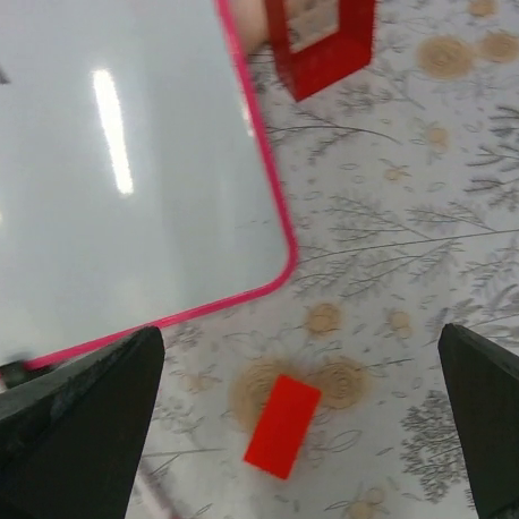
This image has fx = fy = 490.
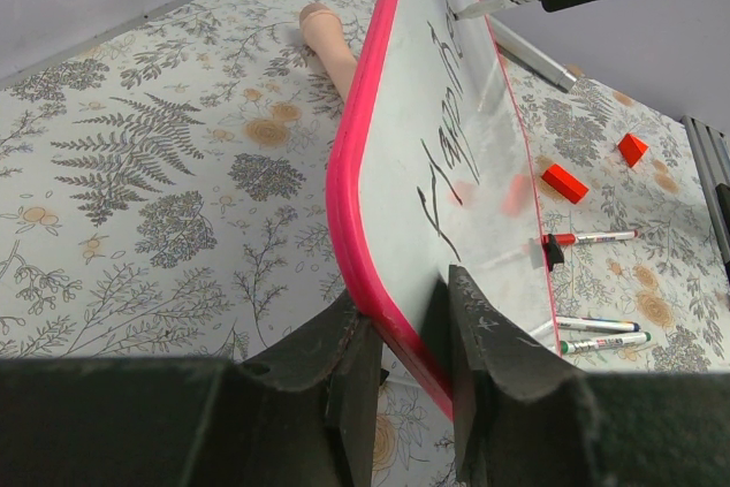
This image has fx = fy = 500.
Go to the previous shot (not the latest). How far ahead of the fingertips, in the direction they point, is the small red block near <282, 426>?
Roughly 2.5 cm
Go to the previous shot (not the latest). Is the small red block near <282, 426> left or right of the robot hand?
Left
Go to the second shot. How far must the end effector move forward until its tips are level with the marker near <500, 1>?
Roughly 20.4 cm
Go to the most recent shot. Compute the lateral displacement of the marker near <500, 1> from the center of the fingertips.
4.9 cm right
